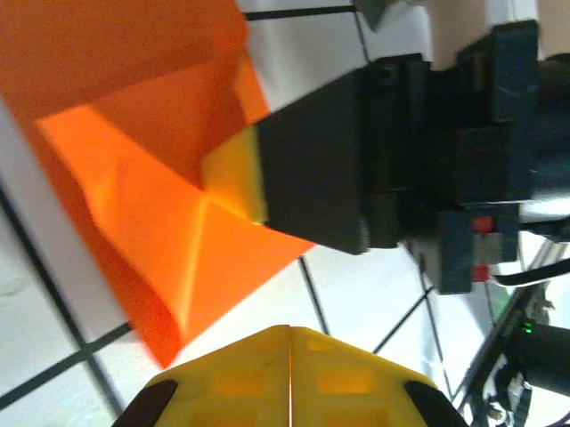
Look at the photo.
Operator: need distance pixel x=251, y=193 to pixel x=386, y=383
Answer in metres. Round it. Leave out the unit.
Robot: 0.07
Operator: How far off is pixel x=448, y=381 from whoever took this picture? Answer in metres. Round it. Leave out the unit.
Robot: 0.28
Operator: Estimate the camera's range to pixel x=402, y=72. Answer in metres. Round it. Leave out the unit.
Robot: 0.11
